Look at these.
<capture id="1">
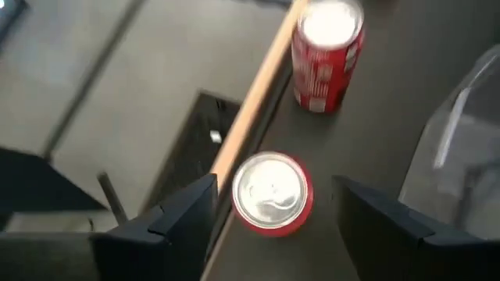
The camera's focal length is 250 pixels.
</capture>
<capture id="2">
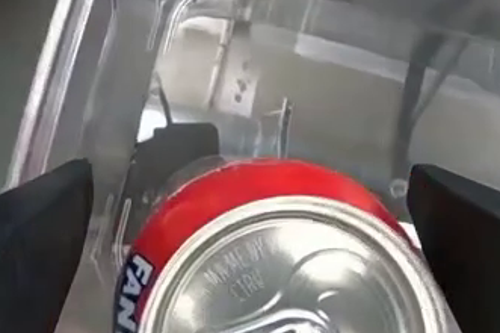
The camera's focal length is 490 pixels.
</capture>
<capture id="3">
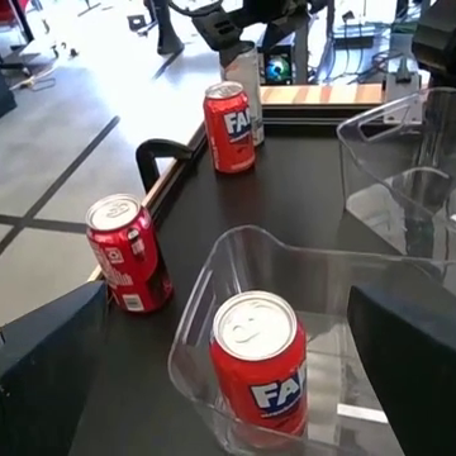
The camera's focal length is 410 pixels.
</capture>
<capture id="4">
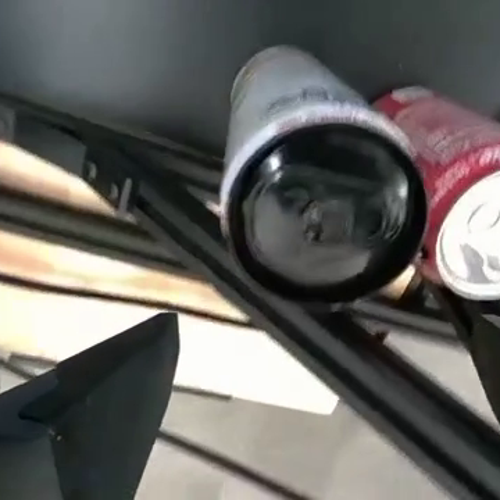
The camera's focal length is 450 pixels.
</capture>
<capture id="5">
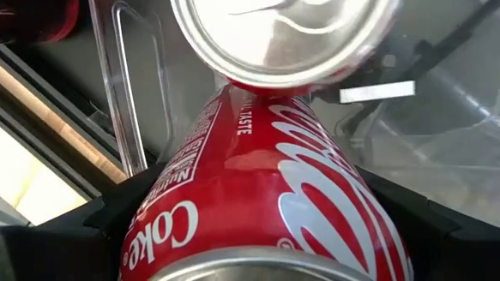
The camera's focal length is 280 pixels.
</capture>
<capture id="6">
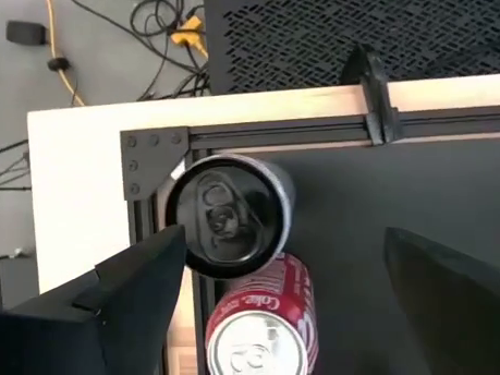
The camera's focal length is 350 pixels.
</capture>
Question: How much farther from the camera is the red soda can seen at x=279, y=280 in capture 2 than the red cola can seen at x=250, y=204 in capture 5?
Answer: 23 mm

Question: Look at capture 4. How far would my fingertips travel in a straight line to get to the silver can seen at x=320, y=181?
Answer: 37 mm

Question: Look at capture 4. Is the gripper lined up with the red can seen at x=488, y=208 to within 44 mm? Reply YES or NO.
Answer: NO

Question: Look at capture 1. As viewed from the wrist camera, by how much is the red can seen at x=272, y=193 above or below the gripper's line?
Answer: 48 mm down

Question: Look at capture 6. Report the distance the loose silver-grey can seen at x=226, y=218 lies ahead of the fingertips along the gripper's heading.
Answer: 40 mm

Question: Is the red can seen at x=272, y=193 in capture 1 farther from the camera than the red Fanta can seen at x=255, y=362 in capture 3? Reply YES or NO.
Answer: NO

